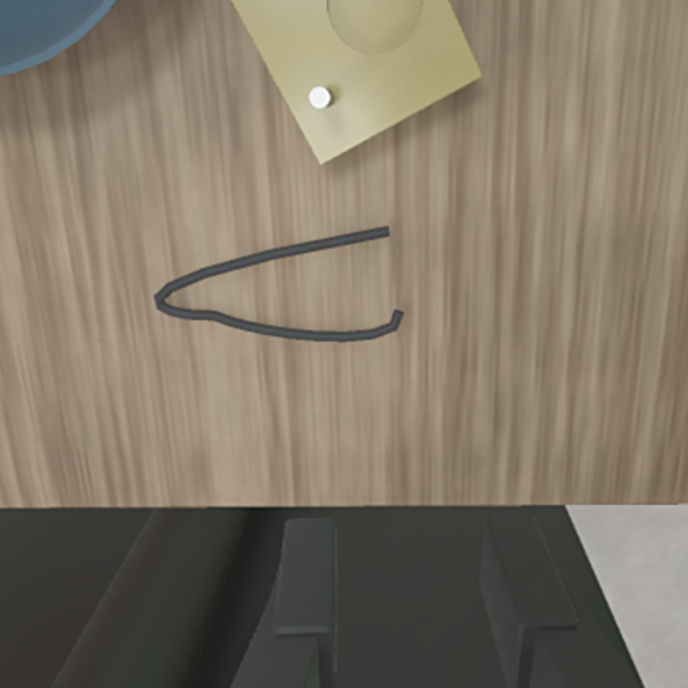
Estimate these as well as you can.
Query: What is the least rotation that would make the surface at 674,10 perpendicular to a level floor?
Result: 90 deg
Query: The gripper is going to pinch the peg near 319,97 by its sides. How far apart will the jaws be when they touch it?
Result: 0.7 cm
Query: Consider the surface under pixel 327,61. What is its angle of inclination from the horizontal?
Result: 0 deg
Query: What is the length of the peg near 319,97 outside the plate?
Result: 3.1 cm
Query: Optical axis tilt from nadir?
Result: 20 deg
